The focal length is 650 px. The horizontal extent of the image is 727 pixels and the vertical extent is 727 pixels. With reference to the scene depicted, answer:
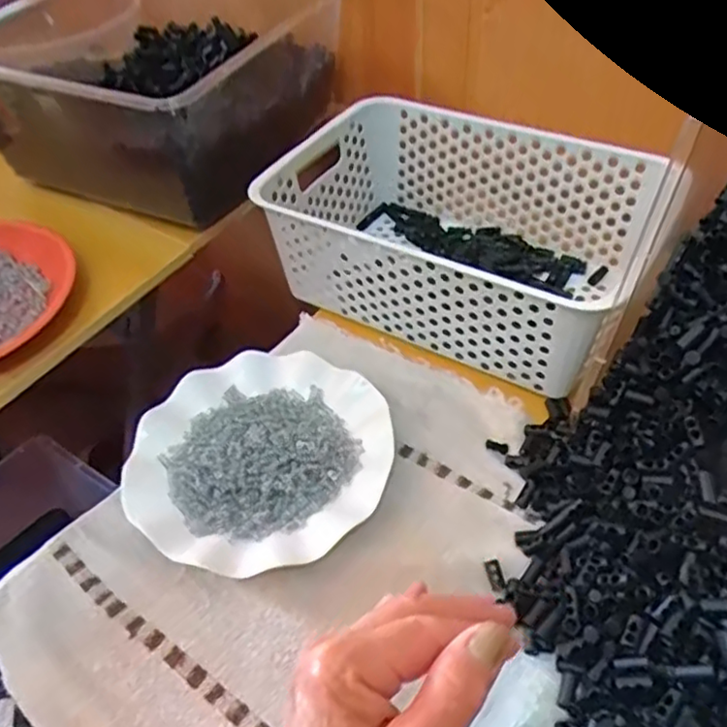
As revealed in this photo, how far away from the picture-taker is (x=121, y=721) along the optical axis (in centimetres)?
36.3

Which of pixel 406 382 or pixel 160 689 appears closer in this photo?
pixel 160 689

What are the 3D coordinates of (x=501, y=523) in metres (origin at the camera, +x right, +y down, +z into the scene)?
(0.092, 0.106, 0.431)

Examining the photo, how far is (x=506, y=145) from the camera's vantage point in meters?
0.59

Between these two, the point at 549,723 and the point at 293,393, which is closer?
the point at 549,723

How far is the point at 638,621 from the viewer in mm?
350

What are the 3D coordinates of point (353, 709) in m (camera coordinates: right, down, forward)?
(-0.004, 0.130, 0.244)

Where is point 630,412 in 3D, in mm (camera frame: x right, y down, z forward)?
(174, 32, 422)

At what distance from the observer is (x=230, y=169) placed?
606 millimetres

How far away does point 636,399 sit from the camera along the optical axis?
0.42 metres

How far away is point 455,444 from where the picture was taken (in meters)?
0.48

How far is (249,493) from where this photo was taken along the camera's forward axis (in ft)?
1.45

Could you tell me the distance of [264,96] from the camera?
606 mm

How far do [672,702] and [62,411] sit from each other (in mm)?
746

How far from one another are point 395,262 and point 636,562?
0.26 m

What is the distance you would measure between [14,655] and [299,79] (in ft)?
1.84

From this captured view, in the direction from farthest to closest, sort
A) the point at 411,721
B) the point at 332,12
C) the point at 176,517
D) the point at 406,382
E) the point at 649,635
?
the point at 332,12 > the point at 406,382 > the point at 176,517 > the point at 649,635 > the point at 411,721

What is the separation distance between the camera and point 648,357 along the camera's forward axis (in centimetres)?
41.3

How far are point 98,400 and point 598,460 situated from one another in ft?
2.27

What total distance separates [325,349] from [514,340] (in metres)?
0.17

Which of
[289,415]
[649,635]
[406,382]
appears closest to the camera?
[649,635]

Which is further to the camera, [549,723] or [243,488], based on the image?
[243,488]

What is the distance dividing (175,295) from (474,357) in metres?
0.64
